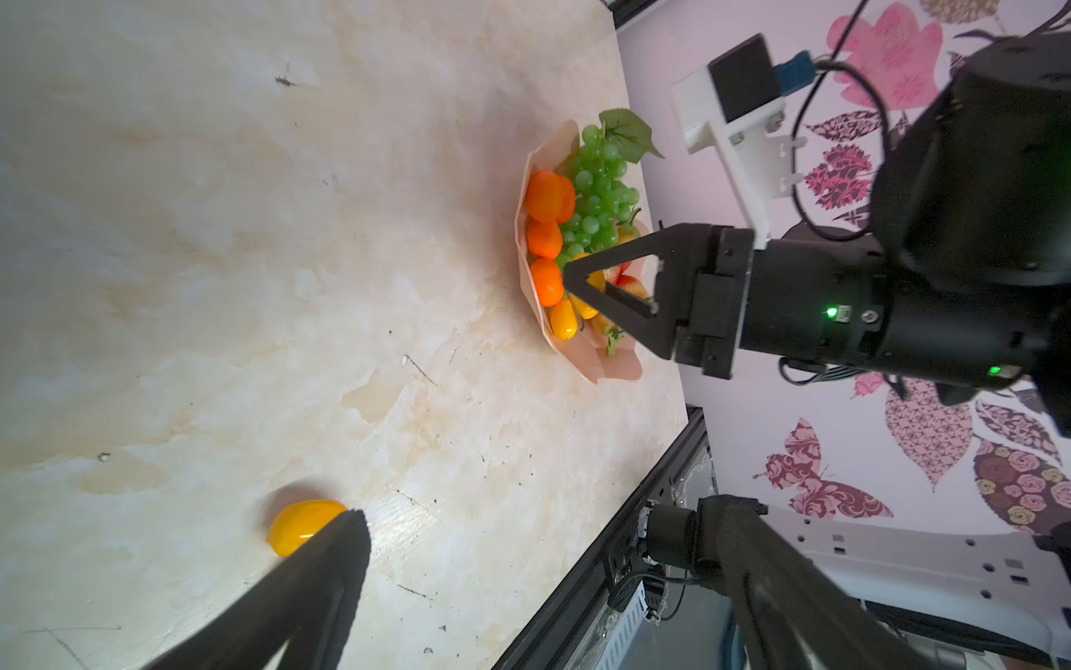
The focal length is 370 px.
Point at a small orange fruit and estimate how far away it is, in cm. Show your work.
Location: (544, 268)
Edges: (542, 258), (554, 304)
Size in pixels = √((554 - 542)² + (304 - 258)²) = 48 px
Real size ≈ 4.3 cm
Depth = focal length × real size / size in pixels = 370 × 4.3 / 48 = 33.1 cm
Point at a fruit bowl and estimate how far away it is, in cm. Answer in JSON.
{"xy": [582, 350], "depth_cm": 39.5}
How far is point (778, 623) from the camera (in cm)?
7.5
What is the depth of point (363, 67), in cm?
27.1
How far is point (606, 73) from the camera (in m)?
0.612
